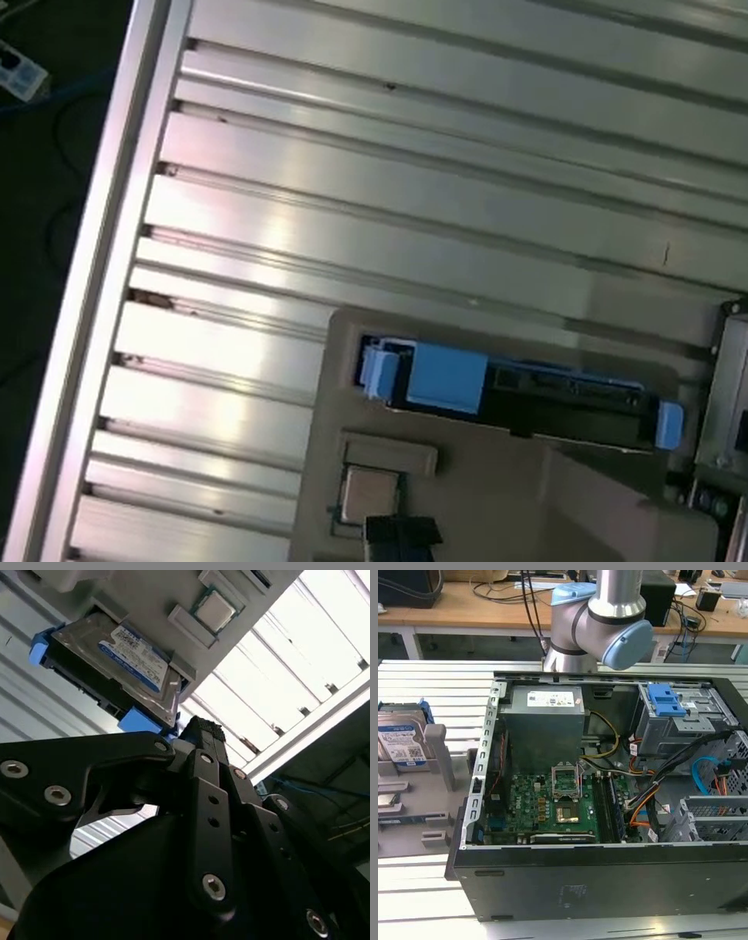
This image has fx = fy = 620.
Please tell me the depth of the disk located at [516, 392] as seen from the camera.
Approx. 224 mm
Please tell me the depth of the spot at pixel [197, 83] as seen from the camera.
Approx. 386 mm
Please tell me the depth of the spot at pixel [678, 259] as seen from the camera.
Approx. 393 mm
